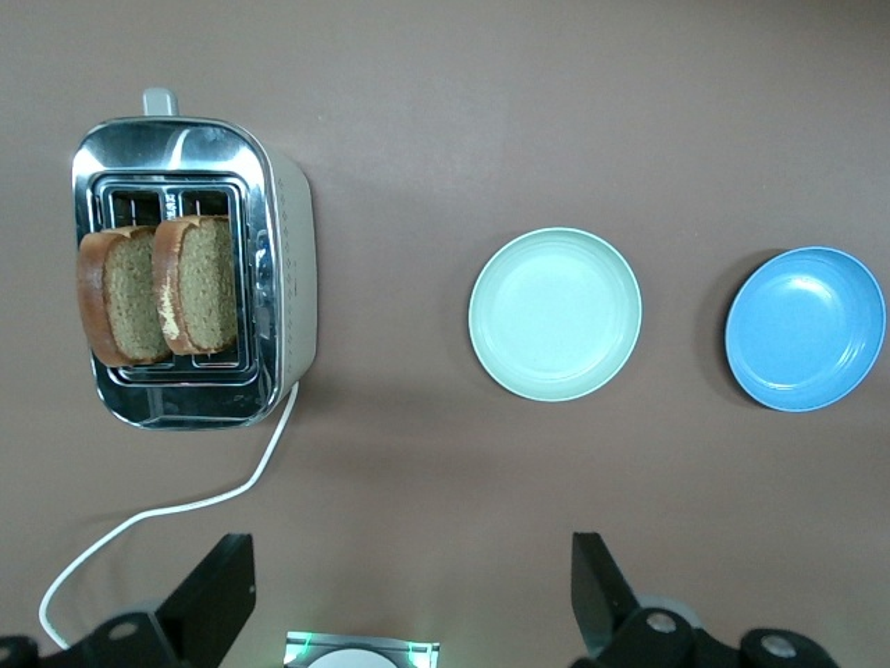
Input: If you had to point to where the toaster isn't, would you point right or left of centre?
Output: right
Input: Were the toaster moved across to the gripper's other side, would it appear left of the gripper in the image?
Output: no
